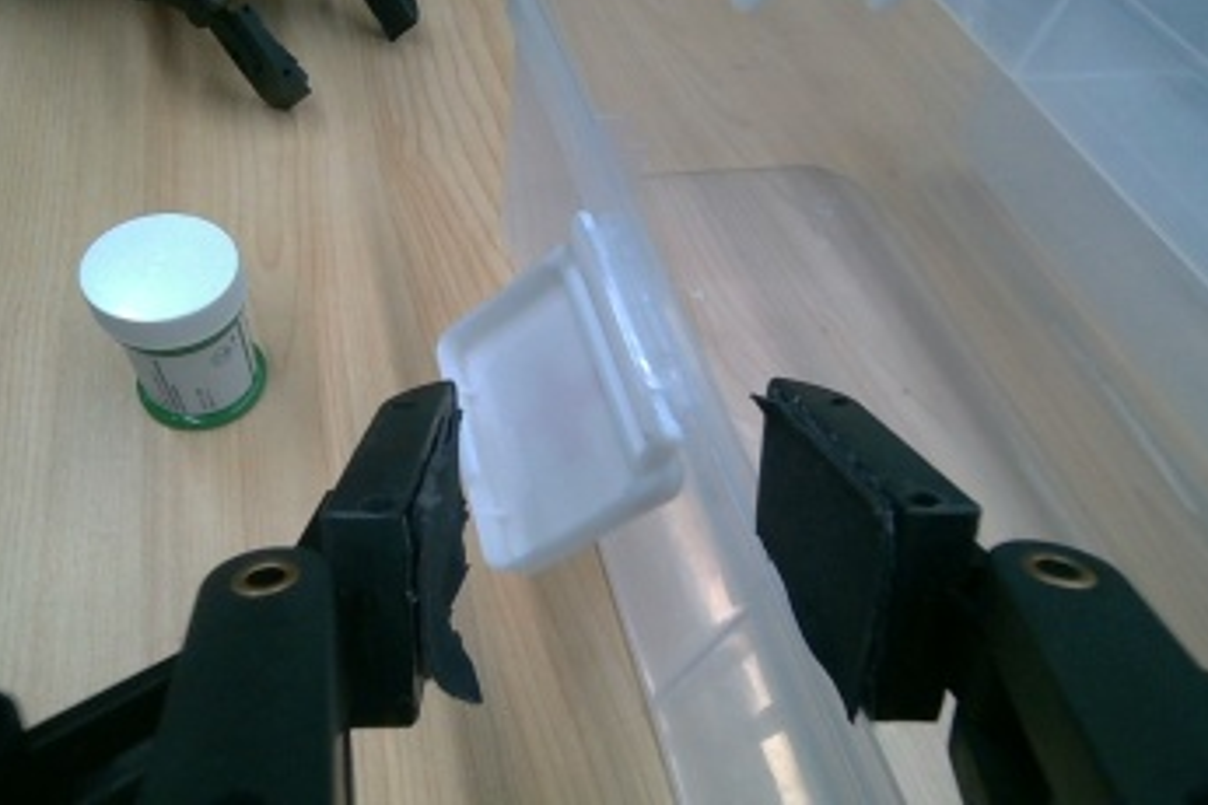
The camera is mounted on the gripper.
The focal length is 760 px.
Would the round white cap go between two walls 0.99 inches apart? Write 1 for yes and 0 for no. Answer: 0
